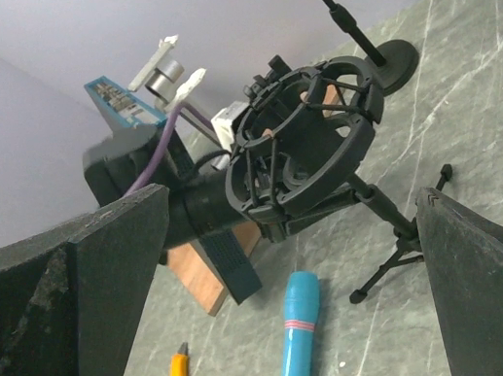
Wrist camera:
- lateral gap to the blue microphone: Right by 0.1 cm
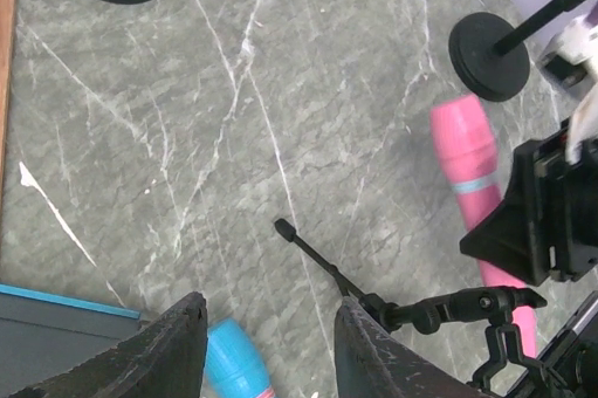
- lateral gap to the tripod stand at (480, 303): Right by 11.7 cm
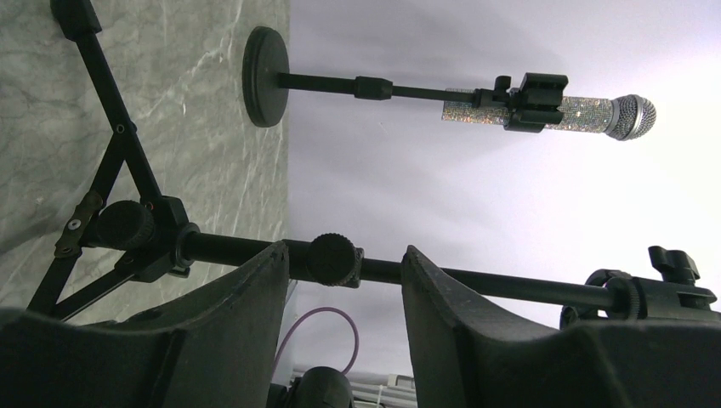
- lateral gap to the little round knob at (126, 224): Left by 9.4 cm
